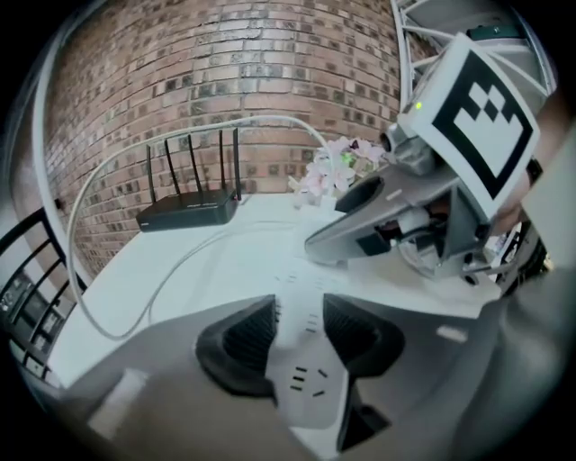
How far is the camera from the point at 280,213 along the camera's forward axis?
13.66 inches

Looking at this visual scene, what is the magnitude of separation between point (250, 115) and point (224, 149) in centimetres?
14.5

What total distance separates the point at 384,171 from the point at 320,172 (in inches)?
6.31

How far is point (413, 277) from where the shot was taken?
162mm

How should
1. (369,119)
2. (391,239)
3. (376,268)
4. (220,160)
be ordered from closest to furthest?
(391,239)
(376,268)
(220,160)
(369,119)

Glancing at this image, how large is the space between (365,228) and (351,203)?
0.254ft

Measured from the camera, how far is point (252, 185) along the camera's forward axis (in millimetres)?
487

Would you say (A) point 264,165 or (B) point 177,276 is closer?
(B) point 177,276

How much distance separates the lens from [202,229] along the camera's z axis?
0.27 metres

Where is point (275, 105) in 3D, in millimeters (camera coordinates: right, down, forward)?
(-50, -412, 361)

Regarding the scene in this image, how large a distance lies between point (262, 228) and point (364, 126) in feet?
1.85

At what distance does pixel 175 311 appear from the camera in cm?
11.0

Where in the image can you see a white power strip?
(301, 379)

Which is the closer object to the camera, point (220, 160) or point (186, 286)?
point (186, 286)

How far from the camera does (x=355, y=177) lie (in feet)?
0.82

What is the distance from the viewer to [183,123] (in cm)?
32.6

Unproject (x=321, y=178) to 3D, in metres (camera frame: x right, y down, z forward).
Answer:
(0.062, -0.099, 0.257)

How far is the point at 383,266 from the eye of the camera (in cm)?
18.9
